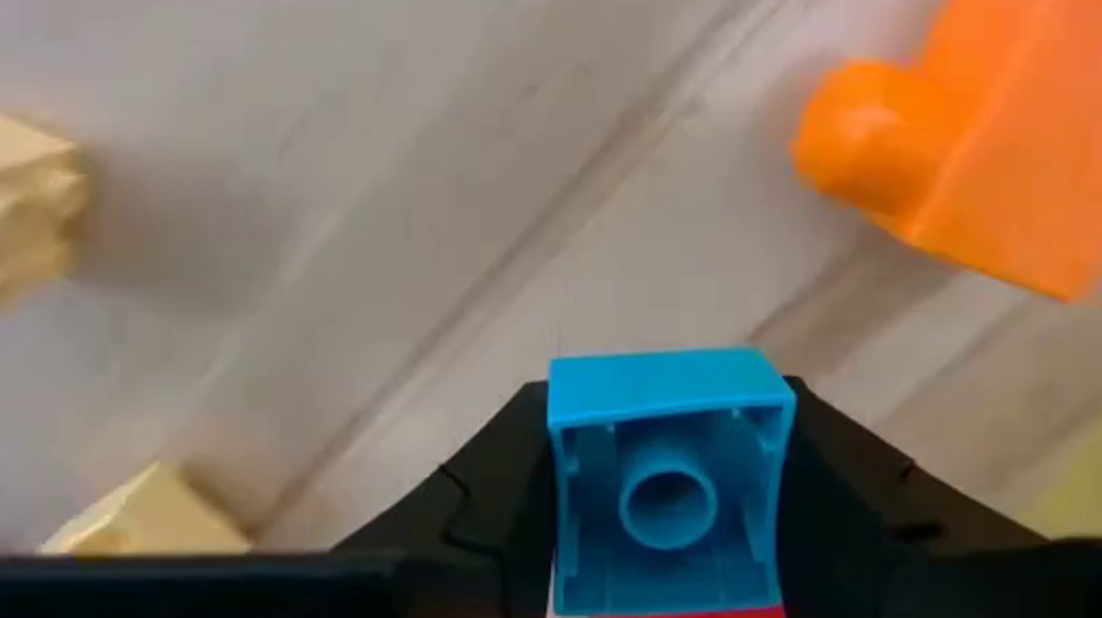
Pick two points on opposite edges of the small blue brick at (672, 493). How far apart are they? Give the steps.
True size ≈ 3.5 cm
Opposite edges: (668, 352), (677, 612)
Size in pixels = √((677 - 668)² + (612 - 352)²) = 260 px
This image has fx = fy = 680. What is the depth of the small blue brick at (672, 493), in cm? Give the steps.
Distance = focal length · true size / size in pixels = 680 · 3.5 / 260 = 9.2 cm
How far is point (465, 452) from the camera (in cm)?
8.0
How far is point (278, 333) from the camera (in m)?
0.155
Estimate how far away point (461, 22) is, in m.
0.133
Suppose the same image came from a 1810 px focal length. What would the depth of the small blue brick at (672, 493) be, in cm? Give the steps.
Distance = focal length · true size / size in pixels = 1810 · 3.5 / 260 = 24.4 cm
